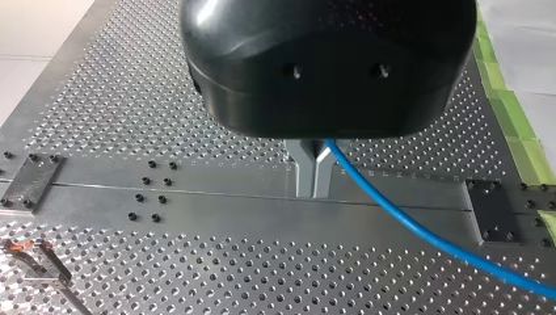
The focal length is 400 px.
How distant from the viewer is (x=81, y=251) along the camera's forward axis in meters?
0.488

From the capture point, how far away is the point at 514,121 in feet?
2.144

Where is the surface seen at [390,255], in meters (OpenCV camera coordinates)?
(0.133, 0.105, 0.492)

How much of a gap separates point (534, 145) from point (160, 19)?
0.735m

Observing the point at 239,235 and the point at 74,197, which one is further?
the point at 74,197

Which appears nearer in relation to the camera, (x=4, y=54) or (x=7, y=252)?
(x=7, y=252)

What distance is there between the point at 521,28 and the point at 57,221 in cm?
93.9

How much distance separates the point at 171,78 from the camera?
71.2 cm

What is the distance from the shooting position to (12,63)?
1.864 metres

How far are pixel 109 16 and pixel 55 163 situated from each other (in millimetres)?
412

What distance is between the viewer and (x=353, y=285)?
0.468m

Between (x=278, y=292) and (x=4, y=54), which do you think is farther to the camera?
(x=4, y=54)

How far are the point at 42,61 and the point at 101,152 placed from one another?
5.294ft

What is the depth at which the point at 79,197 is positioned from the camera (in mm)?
539

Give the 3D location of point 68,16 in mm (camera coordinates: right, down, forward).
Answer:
(-900, -646, 1683)

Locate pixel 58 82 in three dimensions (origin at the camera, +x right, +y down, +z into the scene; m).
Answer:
(-0.391, -0.153, 0.697)

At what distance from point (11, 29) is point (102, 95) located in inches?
58.46

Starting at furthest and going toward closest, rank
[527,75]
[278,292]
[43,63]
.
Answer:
1. [43,63]
2. [527,75]
3. [278,292]

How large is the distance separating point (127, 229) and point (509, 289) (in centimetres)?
46.8

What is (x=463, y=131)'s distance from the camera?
635mm

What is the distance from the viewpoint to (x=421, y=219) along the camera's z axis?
526mm

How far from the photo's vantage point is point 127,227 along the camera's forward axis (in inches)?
20.07

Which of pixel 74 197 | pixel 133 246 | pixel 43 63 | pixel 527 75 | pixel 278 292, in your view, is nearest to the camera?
pixel 278 292
